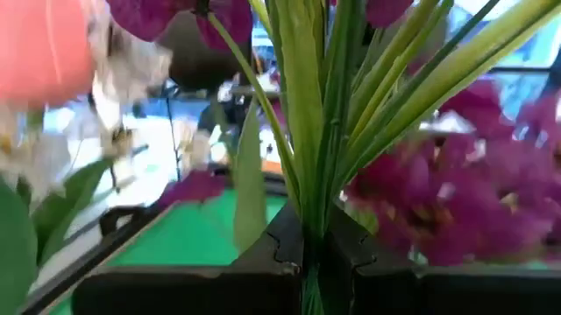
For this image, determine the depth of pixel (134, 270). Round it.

Close to 0.04 m.

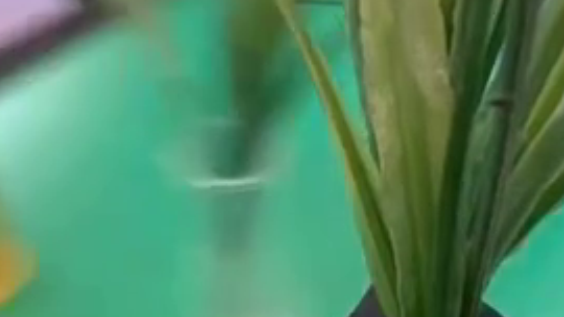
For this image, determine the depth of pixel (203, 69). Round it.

Close to 0.58 m.

